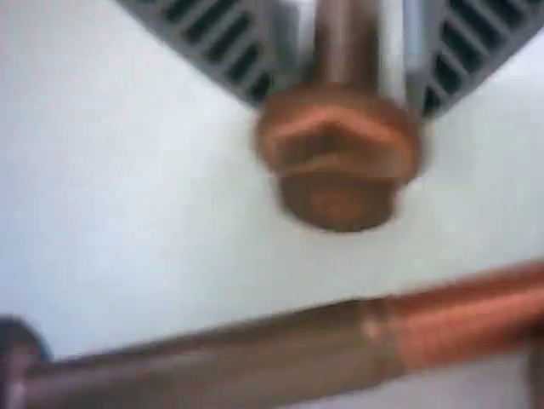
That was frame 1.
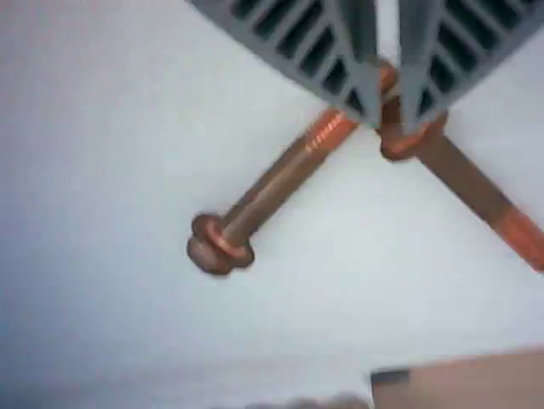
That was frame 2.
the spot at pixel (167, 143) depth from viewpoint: 24.3 centimeters
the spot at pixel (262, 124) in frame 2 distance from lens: 24.4 centimeters
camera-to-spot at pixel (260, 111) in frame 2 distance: 24.4 centimeters
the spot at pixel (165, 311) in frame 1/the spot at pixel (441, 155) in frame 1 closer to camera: The spot at pixel (441, 155) in frame 1
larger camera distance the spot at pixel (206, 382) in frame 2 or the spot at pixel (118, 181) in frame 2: The spot at pixel (118, 181) in frame 2
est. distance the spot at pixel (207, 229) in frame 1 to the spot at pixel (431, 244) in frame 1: 7.1 centimeters
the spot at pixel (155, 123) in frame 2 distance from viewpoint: 24.2 centimeters
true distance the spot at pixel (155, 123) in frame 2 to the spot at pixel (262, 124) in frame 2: 6.6 centimeters
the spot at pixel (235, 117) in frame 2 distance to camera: 24.4 centimeters
